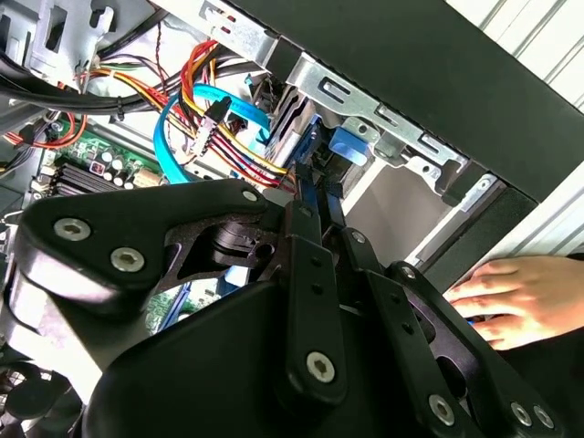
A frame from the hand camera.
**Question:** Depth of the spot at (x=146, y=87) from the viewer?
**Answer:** 9.0 inches, roughly.

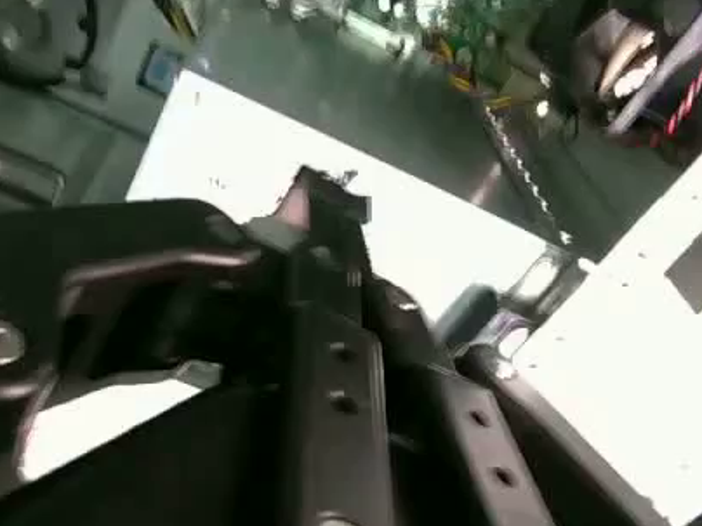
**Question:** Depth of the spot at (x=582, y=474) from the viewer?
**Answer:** 4.1 inches, roughly.

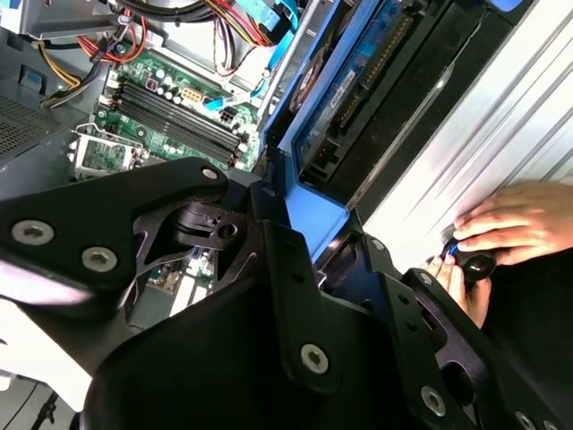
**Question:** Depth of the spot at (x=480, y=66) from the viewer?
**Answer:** 8.0 inches, roughly.

